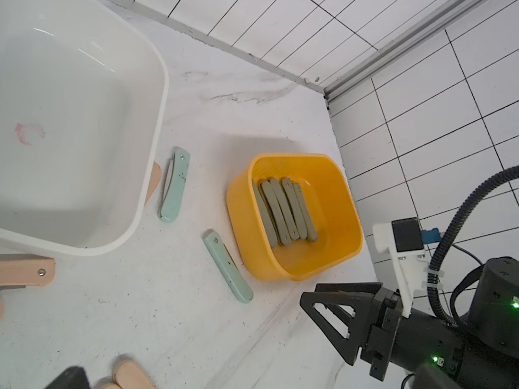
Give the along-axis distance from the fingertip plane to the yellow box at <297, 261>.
approximately 0.355 m

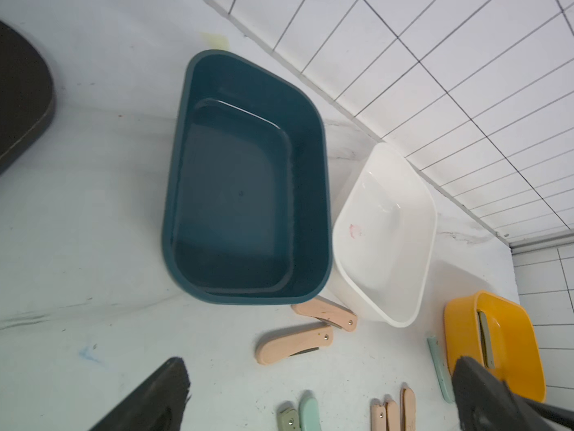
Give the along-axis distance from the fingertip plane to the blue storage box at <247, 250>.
approximately 0.195 m

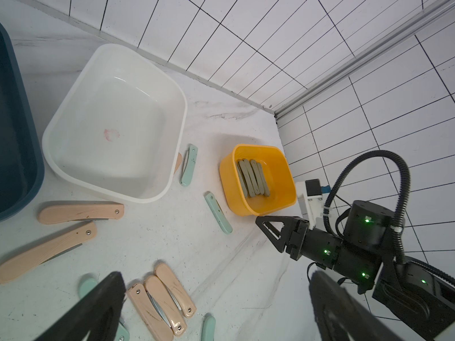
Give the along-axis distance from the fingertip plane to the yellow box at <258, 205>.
approximately 0.366 m

